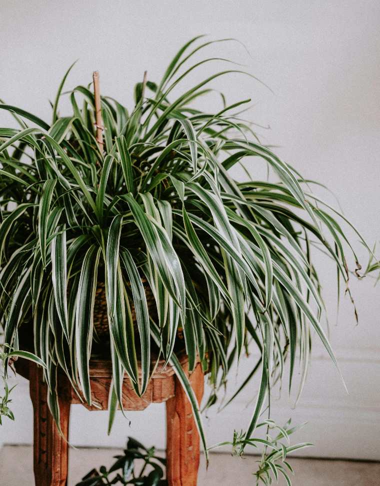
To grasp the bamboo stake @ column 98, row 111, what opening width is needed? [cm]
My estimate is 0.8cm.

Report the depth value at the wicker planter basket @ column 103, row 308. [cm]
Around 101.9cm.

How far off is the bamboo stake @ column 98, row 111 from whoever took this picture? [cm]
Maybe 108.3cm.

